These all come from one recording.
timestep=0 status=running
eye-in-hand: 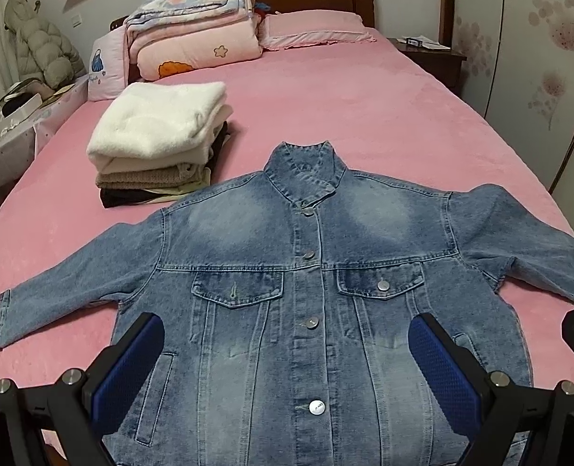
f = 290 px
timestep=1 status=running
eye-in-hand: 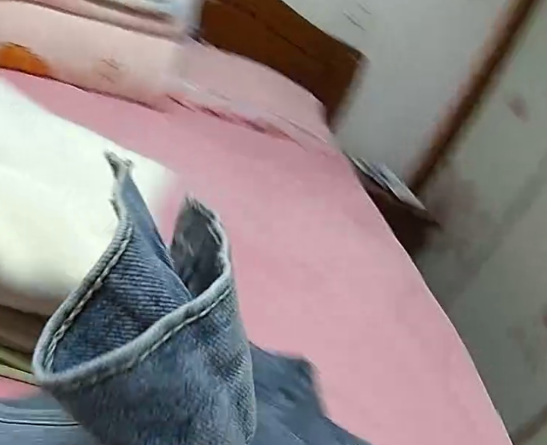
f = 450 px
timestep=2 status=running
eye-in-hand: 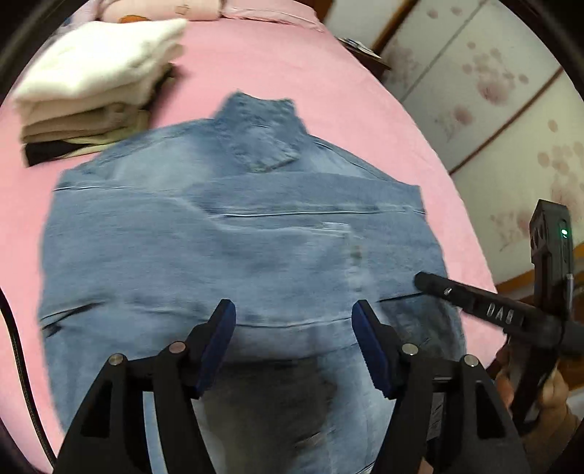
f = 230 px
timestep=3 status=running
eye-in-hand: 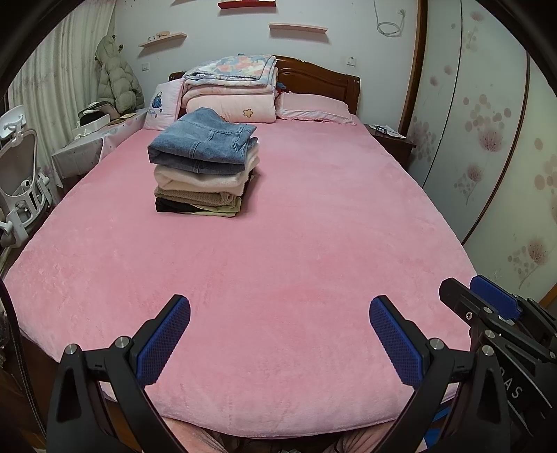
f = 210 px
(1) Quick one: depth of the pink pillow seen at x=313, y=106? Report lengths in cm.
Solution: 145.7
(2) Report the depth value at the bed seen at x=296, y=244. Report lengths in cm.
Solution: 45.3
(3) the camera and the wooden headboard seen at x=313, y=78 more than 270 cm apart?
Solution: no
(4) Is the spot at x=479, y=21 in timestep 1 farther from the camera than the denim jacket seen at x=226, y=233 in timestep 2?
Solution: yes
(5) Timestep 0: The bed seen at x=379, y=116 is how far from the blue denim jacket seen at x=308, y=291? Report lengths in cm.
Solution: 55.9
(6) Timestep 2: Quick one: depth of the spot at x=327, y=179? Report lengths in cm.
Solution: 32.5
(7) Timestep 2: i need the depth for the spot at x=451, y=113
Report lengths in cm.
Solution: 93.0
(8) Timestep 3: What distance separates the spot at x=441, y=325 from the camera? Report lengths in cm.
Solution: 29.5
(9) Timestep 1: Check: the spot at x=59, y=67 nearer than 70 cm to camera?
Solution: no
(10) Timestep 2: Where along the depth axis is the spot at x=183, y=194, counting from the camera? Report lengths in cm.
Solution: 24.0
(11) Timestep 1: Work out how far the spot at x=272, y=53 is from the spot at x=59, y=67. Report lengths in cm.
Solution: 91.9
